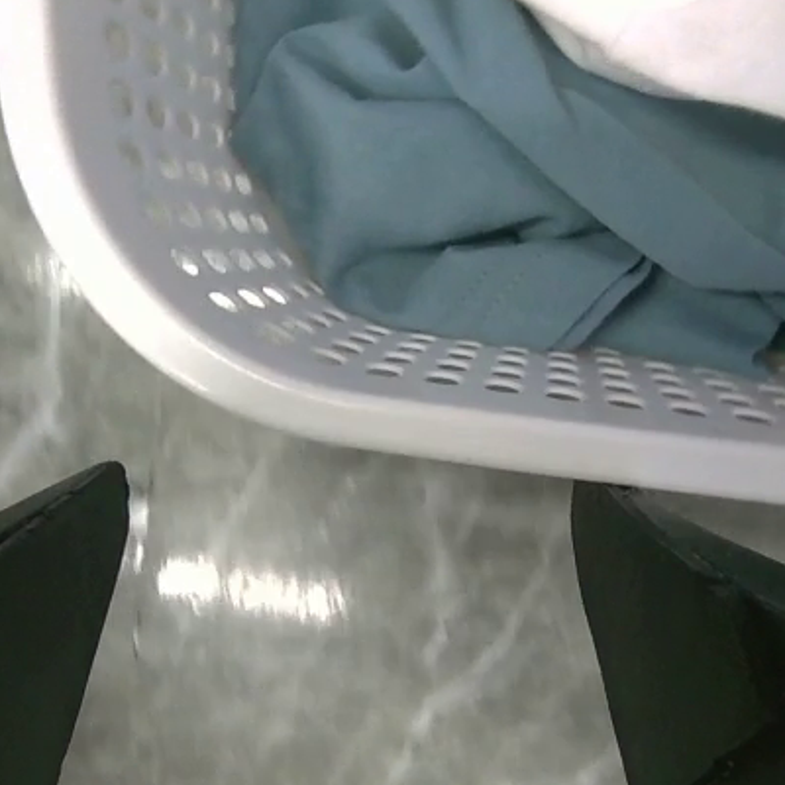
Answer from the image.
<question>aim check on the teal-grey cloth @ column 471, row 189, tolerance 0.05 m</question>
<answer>Yep.</answer>
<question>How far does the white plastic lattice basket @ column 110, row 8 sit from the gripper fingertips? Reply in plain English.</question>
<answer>approx 0.102 m</answer>
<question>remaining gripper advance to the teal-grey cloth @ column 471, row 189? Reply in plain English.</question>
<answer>Looks like 0.061 m.</answer>
